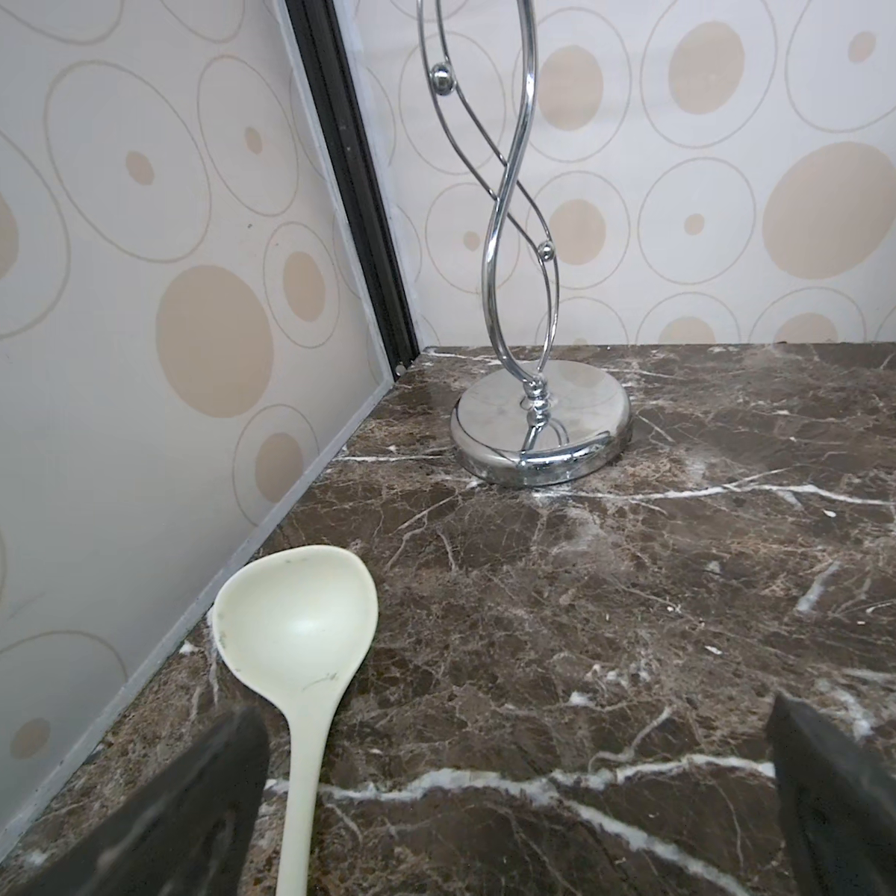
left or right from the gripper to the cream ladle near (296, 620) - Left
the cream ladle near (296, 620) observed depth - 25 centimetres
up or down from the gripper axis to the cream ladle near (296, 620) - Down
